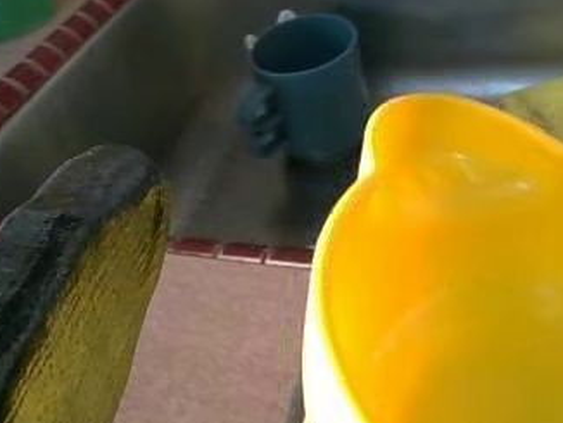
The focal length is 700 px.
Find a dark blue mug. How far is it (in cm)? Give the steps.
Position in the image: (304, 106)
Edges: (296, 157), (314, 14)
Apparent span = sqrt((314 - 296)^2 + (157 - 14)^2) = 144 px
Actual span: about 10.9 cm
Depth = focal length * actual span / apparent span = 700 * 10.9 / 144 = 53.0 cm
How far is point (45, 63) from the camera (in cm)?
42.6
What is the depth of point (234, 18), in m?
0.561
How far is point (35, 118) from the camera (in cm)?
40.5
